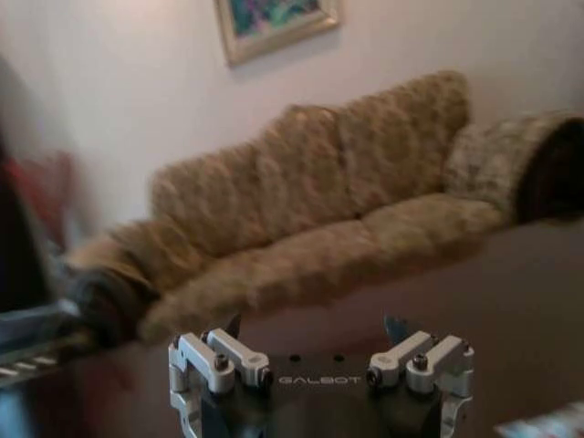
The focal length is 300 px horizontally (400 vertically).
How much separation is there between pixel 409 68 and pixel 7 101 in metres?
2.908

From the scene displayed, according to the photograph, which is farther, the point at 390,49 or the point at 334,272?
the point at 390,49

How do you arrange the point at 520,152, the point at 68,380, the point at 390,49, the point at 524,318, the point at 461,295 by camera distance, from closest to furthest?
the point at 524,318
the point at 461,295
the point at 68,380
the point at 520,152
the point at 390,49

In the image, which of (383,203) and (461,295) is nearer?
(461,295)

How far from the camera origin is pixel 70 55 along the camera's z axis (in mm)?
2106

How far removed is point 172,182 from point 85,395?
4.187ft

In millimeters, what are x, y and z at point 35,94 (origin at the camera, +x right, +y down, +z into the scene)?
(-1924, -715, 2165)

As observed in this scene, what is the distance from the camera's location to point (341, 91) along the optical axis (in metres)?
2.016

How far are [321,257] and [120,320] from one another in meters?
0.936

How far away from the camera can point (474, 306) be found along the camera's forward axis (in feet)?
1.852

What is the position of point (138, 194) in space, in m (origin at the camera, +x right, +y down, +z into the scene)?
(-1.178, -0.163, 2.205)

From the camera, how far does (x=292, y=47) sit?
200.6cm

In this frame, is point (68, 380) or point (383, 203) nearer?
point (68, 380)

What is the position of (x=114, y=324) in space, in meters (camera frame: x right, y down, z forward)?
(-0.834, 0.347, 1.352)

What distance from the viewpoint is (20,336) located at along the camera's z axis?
150.6cm

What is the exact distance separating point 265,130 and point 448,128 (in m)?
1.067

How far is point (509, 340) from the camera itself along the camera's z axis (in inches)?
17.79

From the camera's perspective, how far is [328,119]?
70.70 inches

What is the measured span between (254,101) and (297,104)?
0.306 metres

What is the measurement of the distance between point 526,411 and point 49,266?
3008mm

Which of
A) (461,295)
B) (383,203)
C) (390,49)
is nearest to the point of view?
(461,295)

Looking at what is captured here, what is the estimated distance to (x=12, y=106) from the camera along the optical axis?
7.186ft

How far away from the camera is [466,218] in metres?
1.166
